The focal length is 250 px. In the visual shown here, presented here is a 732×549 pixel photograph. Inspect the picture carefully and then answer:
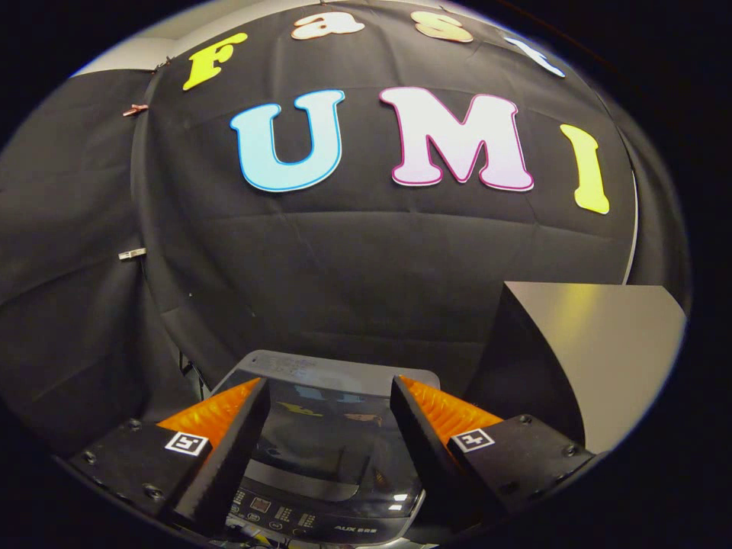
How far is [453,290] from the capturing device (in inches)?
23.05

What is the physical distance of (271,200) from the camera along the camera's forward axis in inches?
22.47

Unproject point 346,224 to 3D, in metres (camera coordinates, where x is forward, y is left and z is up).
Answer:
(0.569, 0.043, 0.133)

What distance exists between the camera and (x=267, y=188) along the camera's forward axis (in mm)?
560

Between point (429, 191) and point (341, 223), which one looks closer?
point (429, 191)

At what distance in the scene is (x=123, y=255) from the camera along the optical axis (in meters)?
0.539

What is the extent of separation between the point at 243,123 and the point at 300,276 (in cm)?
52.2

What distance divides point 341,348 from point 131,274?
2.567ft

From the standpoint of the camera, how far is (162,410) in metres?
0.623

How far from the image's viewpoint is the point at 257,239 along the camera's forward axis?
0.610m

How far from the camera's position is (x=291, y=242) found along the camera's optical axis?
602mm

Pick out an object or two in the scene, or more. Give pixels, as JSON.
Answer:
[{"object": "control panel", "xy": [293, 518]}, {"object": "small top-loading washing machine", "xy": [325, 457]}]

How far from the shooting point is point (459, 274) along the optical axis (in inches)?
22.47

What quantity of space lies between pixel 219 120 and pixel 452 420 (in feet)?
2.795

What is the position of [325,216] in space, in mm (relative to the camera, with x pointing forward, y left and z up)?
(569, 91, 156)

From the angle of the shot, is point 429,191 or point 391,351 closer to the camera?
point 429,191

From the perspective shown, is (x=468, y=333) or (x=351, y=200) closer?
(x=351, y=200)

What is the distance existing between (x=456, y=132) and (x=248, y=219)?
57.7 cm
